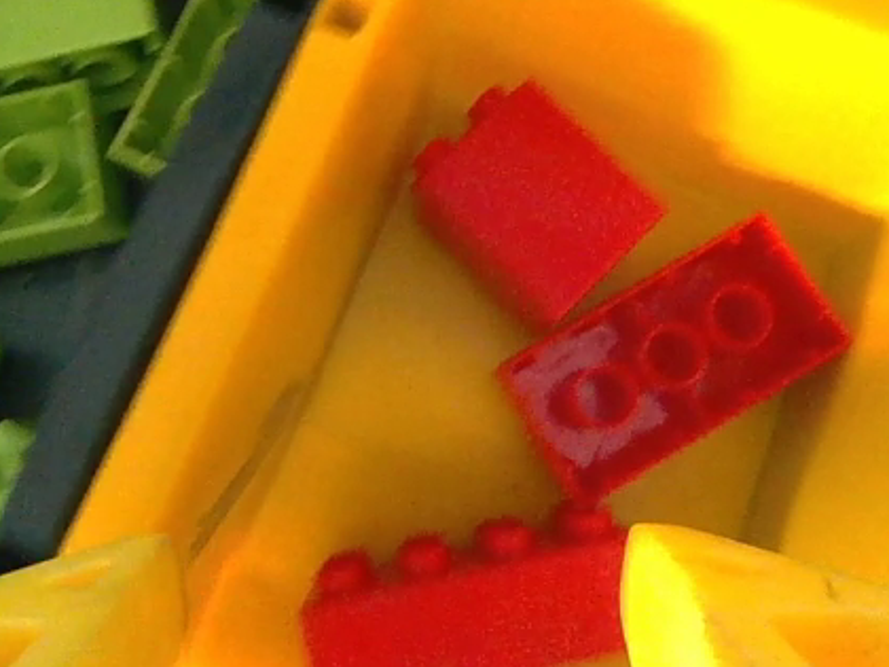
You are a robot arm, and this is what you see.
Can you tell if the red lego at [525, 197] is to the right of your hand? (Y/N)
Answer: Y
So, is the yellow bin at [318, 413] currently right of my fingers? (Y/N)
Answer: N
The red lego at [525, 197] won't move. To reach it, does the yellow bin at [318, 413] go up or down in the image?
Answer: up
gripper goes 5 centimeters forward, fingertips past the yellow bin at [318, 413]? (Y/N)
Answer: N
